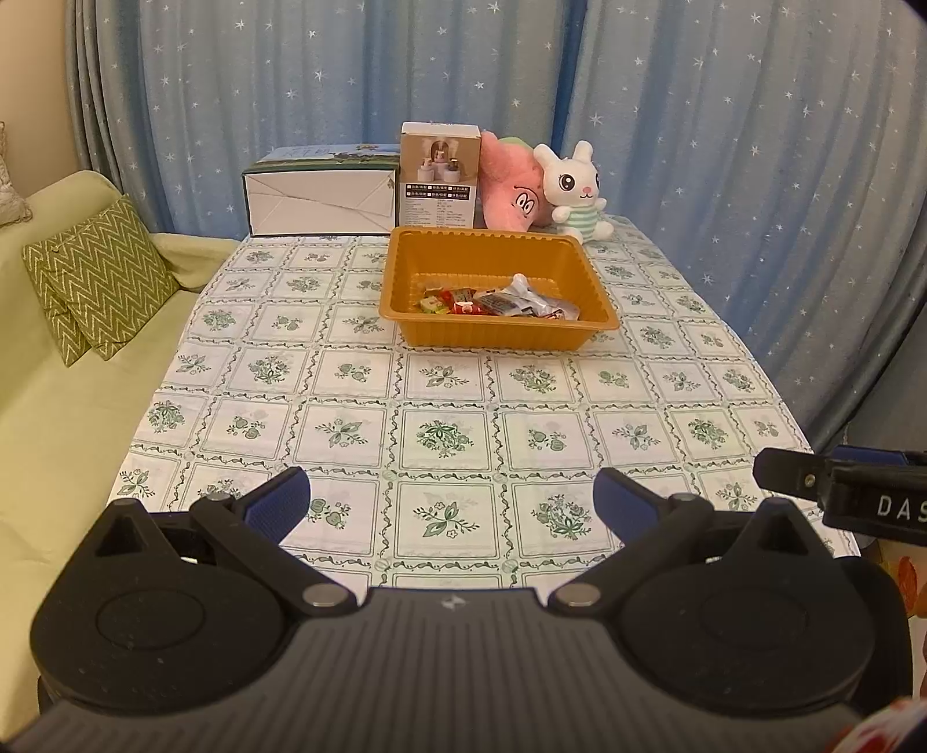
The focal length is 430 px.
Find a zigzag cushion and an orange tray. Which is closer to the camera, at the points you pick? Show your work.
Zigzag cushion: pixel (99, 278), depth ≈ 87.3 cm
Orange tray: pixel (493, 333), depth ≈ 48.7 cm
Compare the depths: 48.7 < 87.3
Answer: orange tray
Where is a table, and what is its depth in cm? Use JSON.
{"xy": [441, 406], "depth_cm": 44.3}
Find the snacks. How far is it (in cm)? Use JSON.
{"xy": [499, 302], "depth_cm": 52.7}
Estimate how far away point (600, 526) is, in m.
0.345
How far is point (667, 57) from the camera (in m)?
0.670
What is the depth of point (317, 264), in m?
0.636
